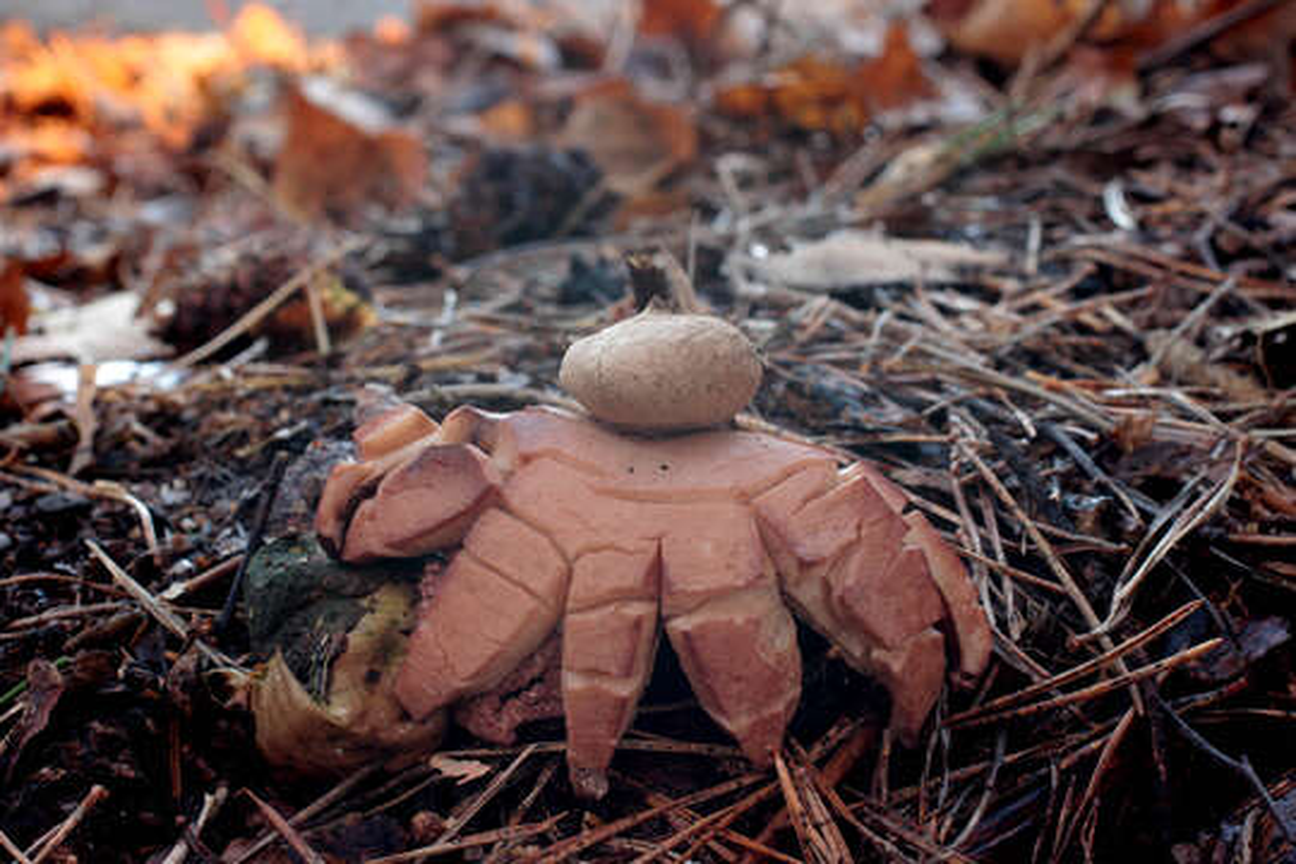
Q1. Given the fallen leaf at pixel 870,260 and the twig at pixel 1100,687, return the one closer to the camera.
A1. twig

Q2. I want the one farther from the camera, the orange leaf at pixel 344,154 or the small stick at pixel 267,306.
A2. orange leaf

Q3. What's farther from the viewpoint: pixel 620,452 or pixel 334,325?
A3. pixel 334,325

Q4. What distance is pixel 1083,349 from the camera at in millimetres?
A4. 244

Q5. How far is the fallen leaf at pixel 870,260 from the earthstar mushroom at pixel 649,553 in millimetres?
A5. 127

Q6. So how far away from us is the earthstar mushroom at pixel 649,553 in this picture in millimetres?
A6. 156

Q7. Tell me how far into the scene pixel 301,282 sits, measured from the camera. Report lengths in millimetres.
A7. 261

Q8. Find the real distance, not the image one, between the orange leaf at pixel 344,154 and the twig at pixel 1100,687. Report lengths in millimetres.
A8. 306

